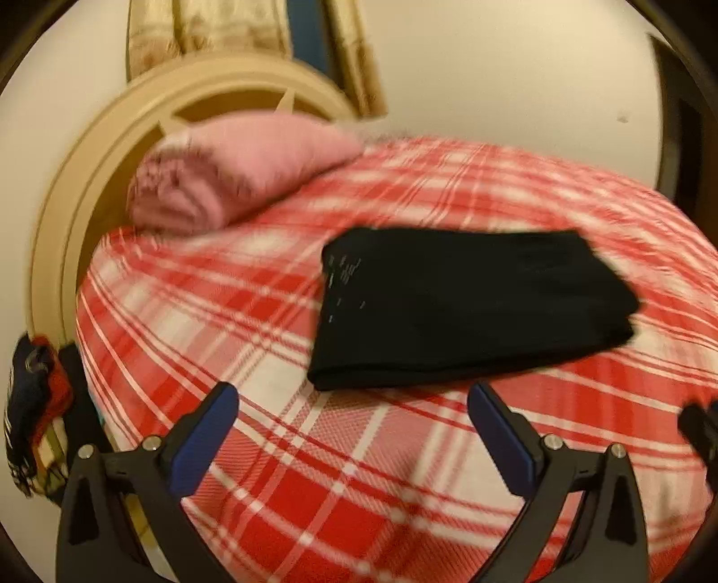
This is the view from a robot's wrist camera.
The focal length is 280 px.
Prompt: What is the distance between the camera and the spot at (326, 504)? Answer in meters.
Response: Looks like 0.130 meters.

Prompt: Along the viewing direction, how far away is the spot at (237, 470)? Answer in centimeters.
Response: Depth: 15.0 centimeters.

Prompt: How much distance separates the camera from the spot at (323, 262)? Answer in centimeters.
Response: I'd say 24.7 centimeters.

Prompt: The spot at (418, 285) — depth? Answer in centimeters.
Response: It's roughly 20.3 centimeters from the lens.

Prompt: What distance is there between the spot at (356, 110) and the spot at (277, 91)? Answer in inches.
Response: I'd say 26.9 inches.

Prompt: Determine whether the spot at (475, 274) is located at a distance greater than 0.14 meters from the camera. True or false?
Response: True

